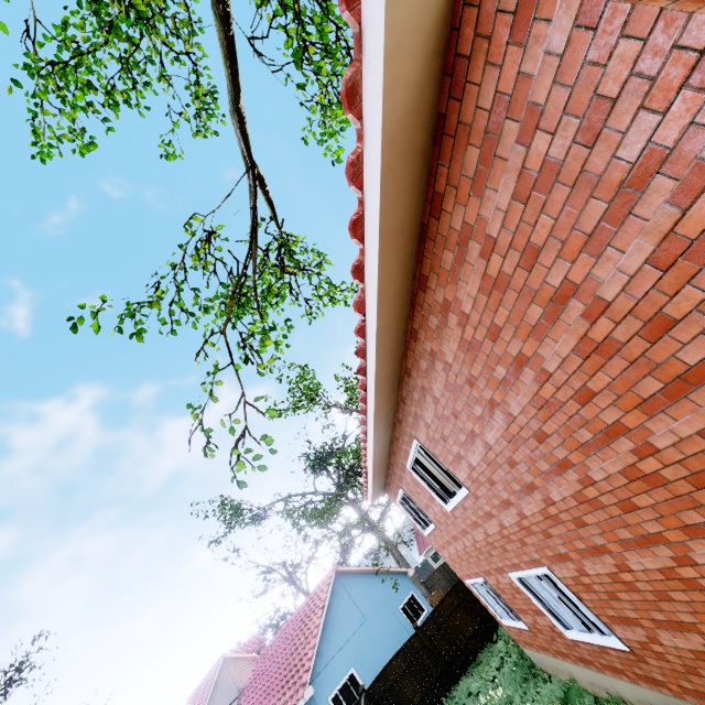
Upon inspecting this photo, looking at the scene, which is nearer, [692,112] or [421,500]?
[692,112]

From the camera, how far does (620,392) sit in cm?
294

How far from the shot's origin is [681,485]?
299 centimetres

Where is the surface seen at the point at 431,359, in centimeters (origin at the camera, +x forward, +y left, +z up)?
(501, -112, -10)

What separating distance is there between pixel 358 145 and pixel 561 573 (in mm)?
6731

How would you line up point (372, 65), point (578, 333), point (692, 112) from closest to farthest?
point (692, 112) < point (372, 65) < point (578, 333)

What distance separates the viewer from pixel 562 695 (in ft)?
27.7

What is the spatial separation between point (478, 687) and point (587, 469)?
1315 cm

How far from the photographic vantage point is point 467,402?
490 centimetres

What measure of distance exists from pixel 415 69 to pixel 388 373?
3.98 metres

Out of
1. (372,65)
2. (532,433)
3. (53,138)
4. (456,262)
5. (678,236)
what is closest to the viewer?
(678,236)

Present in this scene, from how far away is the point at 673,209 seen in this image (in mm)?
2004

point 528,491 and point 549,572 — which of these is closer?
point 528,491

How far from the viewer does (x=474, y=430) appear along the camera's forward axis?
5.19 m

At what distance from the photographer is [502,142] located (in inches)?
99.7

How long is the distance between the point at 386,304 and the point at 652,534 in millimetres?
3634

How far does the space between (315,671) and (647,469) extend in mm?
19833

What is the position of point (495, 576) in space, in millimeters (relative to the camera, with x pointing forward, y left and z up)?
(8352, -3380, -5311)

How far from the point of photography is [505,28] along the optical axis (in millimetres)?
2139

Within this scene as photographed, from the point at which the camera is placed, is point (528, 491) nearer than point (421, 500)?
Yes

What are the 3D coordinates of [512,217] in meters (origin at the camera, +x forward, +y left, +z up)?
(2.80, -1.27, 1.07)

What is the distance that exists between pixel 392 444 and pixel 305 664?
1499cm

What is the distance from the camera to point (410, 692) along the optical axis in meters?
13.7
